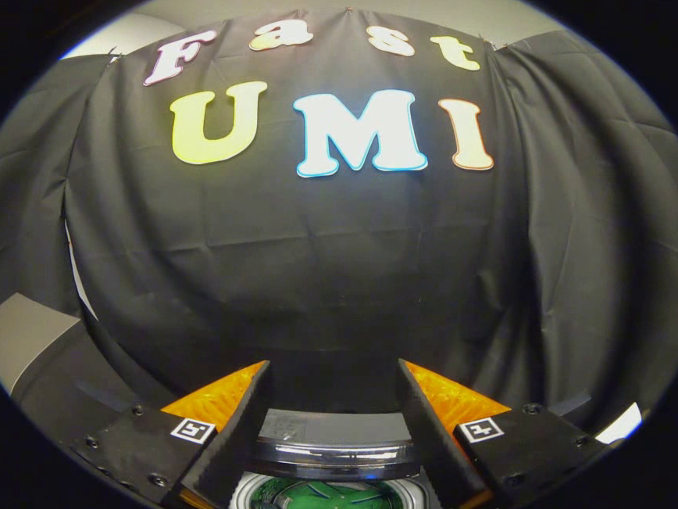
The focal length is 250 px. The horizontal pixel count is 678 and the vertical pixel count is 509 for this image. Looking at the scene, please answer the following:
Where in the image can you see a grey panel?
(24, 335)

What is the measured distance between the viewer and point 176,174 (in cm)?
59.3

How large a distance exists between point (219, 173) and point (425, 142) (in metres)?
0.592

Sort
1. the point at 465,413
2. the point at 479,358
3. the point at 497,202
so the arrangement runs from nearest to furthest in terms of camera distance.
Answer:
the point at 465,413 < the point at 497,202 < the point at 479,358

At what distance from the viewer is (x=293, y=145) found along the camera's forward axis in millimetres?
622

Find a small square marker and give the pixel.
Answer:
(192,430)

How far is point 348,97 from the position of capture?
0.589m

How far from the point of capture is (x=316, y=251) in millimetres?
677

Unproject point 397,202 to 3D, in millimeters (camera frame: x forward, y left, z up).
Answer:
(661, -158, 162)

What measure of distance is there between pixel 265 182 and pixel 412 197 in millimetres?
403

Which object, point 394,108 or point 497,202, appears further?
point 497,202

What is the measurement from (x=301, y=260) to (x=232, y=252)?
0.659 feet

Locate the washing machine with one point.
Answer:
(333,433)

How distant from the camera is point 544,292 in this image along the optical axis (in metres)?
0.540

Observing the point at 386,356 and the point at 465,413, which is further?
the point at 386,356

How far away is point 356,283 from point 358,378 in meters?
0.413

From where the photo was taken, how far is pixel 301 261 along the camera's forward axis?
68.0 cm

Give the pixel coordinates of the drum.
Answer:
[243,507]

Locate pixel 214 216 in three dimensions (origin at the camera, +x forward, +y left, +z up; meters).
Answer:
(0.639, 0.349, 0.126)

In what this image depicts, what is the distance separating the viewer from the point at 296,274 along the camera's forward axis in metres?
0.687

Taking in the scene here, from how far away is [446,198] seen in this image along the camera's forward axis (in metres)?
0.670
